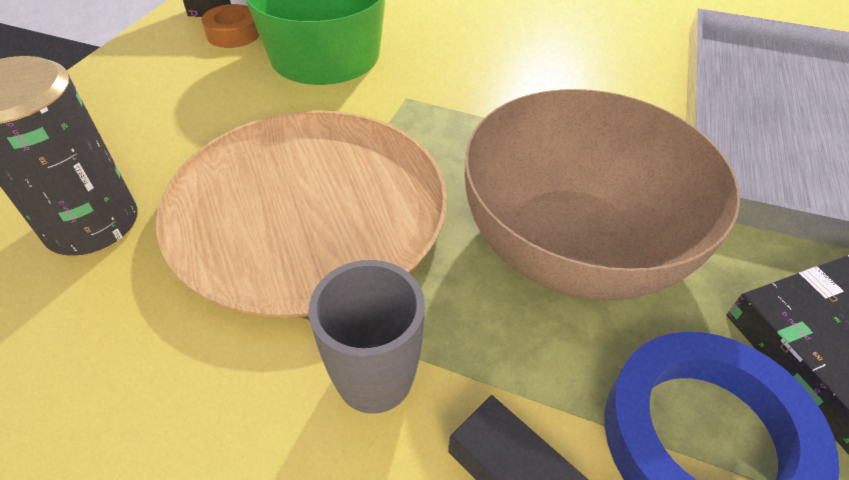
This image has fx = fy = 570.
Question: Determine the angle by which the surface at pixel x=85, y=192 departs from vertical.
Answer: 0 deg

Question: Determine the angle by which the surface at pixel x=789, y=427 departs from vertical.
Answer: 1 deg

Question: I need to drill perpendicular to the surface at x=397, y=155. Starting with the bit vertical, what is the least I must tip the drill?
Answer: 22 deg

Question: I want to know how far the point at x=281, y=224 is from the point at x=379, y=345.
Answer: 12.9 cm

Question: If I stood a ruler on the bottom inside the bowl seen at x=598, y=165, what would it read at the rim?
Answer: 6.8 cm

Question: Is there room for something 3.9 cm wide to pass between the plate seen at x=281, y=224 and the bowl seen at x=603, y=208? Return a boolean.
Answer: False

